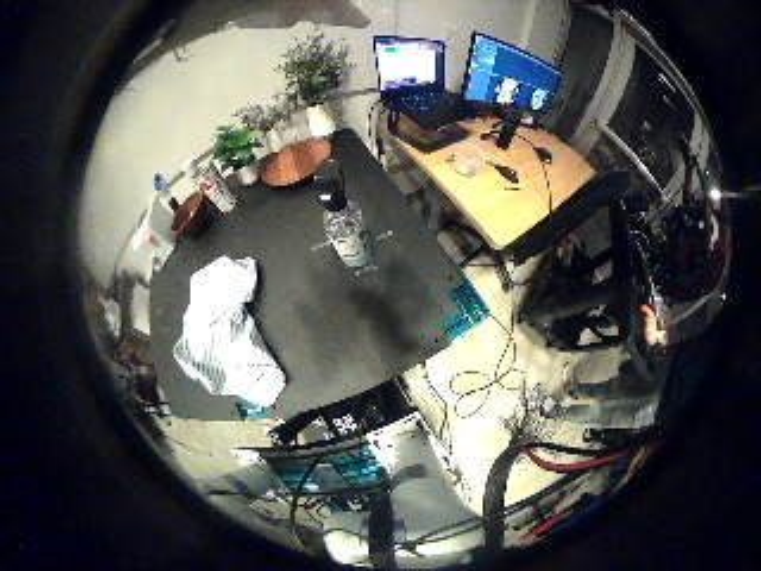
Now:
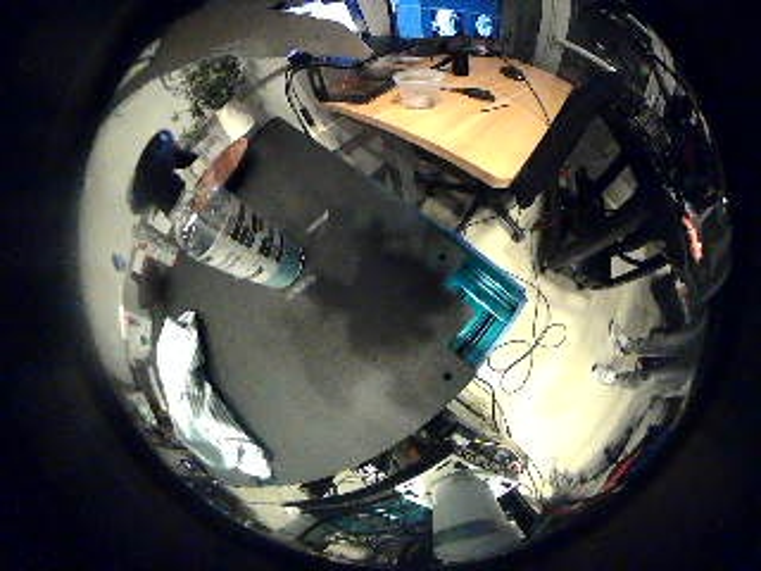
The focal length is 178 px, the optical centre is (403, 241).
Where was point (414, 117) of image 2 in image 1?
[456, 180]
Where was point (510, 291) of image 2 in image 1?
[479, 307]
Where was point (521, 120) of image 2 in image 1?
[530, 203]
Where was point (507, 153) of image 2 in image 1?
[508, 228]
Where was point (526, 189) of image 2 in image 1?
[523, 251]
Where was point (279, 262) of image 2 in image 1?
[364, 252]
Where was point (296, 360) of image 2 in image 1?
[349, 310]
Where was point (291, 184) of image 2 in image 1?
[366, 200]
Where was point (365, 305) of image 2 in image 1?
[402, 289]
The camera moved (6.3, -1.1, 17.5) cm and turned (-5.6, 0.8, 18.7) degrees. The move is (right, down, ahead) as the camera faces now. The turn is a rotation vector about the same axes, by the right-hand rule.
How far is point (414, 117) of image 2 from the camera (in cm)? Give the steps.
Same point in image 1: (456, 180)
Lens distortion: too large to triangulate
Estimated depth ≈ 35.0 cm
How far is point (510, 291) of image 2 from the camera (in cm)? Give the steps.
Same point in image 1: (479, 307)
Lens distortion: too large to triangulate
Estimated depth ≈ 19.4 cm
